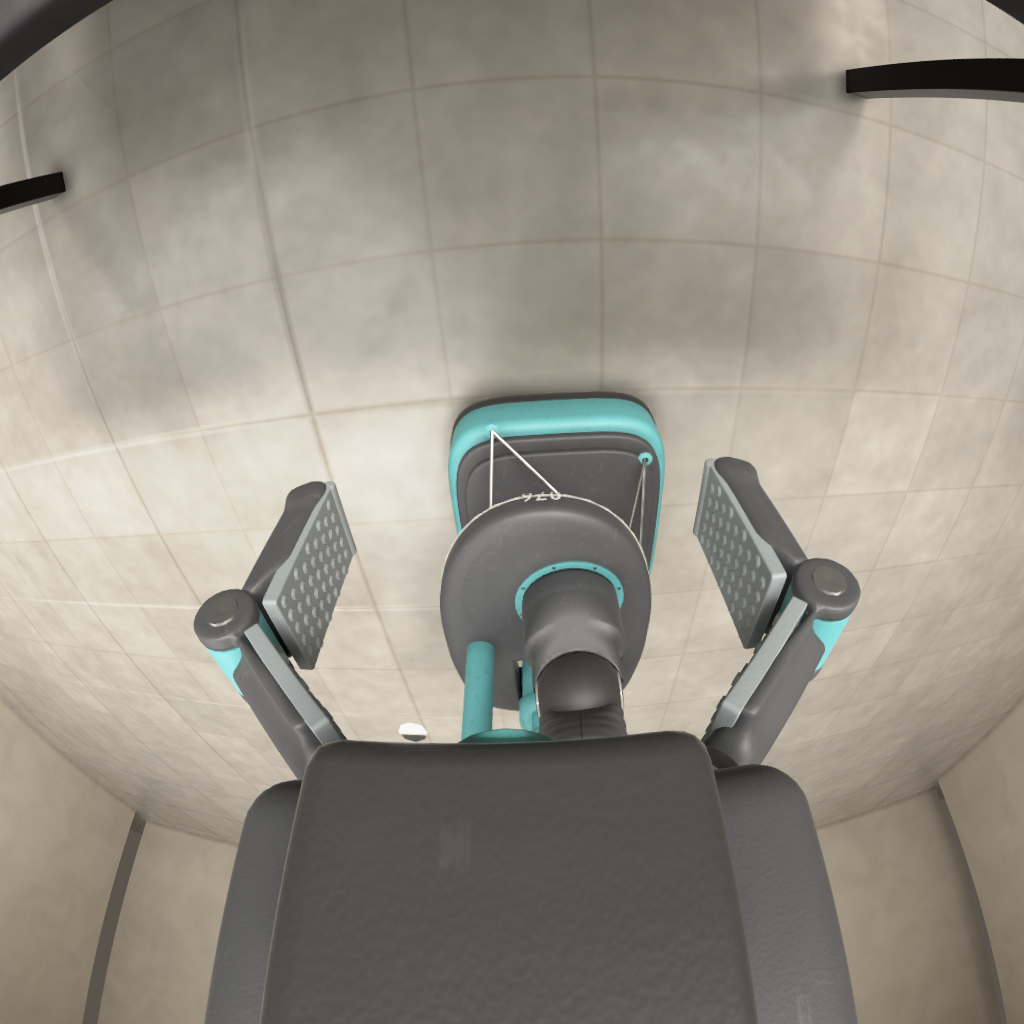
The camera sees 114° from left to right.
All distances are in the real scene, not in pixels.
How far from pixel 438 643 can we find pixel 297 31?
1530mm

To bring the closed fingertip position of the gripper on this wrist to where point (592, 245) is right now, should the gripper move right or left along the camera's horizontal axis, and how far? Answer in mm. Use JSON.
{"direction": "right", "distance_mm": 139}

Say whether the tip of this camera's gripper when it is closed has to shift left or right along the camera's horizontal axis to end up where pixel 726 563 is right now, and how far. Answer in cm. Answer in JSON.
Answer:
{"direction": "right", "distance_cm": 4.9}

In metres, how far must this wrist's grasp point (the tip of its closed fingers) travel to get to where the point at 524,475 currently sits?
0.769

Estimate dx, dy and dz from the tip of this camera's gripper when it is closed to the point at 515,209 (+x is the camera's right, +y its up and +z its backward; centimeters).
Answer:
(0.4, 51.6, -64.2)

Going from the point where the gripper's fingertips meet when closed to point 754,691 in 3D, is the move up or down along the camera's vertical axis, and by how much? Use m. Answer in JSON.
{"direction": "down", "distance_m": 0.031}

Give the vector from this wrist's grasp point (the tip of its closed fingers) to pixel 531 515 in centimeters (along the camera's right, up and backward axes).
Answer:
(2.5, -0.7, -58.9)

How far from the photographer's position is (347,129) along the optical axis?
2.219ft

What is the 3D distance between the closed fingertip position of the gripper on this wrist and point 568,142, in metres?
0.841

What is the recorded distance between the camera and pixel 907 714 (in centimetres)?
201.1

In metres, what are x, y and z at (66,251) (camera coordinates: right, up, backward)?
(-0.986, 0.576, -0.731)

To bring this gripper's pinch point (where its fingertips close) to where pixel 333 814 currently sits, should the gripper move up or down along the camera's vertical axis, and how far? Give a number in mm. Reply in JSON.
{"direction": "down", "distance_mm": 23}

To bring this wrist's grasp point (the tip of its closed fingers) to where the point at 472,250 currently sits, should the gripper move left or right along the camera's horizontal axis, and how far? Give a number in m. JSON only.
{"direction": "left", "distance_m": 0.072}

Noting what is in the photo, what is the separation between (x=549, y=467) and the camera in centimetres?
89.2

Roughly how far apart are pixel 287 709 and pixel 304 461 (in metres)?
1.111

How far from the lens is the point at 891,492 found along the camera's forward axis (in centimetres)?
114.1

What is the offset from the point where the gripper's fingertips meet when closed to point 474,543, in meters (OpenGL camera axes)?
(-0.057, -0.048, -0.617)

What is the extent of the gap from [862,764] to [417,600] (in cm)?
291.6

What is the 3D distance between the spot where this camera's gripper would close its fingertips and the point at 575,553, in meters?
0.629

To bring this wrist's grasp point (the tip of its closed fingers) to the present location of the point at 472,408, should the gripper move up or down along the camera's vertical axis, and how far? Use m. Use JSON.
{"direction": "up", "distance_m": 0.194}
